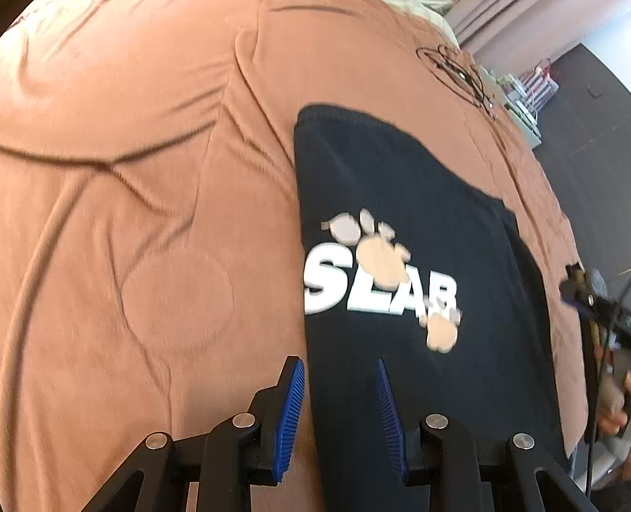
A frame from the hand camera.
[request] Which one is closer to the lens, the surface at <385, 489> or the blanket at <120, 171>, in this image?
[reply] the surface at <385, 489>
[request] Which one is closer to the lens, the dark navy shirt at <407, 223> or the surface at <569, 374>, in this image?
[reply] the dark navy shirt at <407, 223>
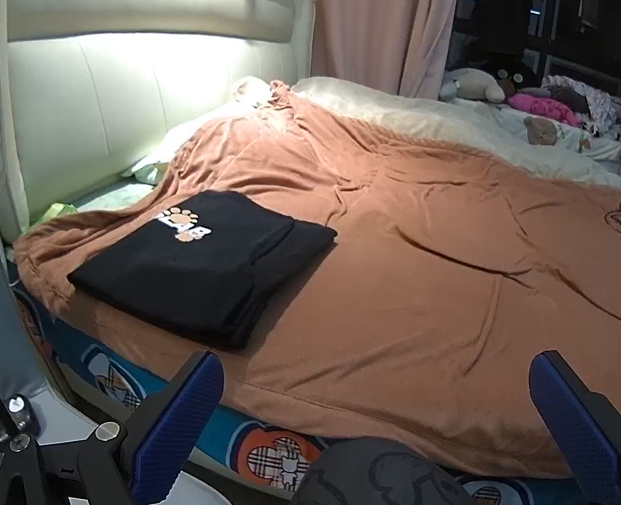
[request] Which one is closer to the lens, the brown blanket at <460, 296> or the cream headboard at <131, 92>, in this image?
[reply] the brown blanket
[request] Which one is closer to the lens, the surface at <410, 44> or the surface at <120, 247>, in this image?
[reply] the surface at <120, 247>
